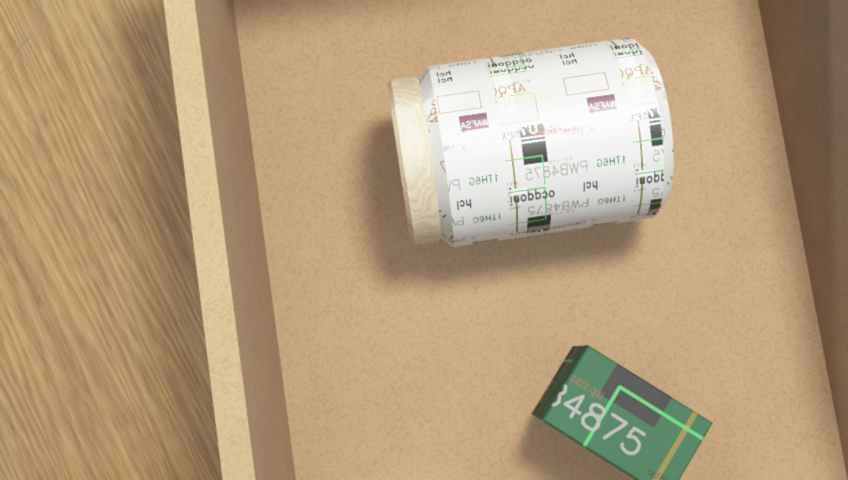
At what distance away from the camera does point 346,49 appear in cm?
55.9

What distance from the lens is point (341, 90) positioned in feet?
1.82

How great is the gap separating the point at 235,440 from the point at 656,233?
0.809ft

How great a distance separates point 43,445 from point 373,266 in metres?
0.19

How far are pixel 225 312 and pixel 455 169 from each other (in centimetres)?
11.8

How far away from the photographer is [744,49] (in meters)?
0.56

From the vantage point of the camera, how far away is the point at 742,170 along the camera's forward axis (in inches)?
21.70

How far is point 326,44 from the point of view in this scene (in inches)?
22.01

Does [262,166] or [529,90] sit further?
[262,166]

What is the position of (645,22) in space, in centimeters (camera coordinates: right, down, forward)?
(11.7, -11.5, 56.0)

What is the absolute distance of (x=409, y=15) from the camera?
0.56 m

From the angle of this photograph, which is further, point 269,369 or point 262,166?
point 262,166

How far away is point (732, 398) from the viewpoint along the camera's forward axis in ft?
1.77

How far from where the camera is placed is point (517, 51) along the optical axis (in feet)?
1.83

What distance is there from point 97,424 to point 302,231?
0.471ft

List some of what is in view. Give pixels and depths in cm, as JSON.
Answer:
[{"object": "box", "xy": [621, 417], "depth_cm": 48.3}]

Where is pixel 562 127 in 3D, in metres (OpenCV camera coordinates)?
(0.061, -0.049, 0.466)
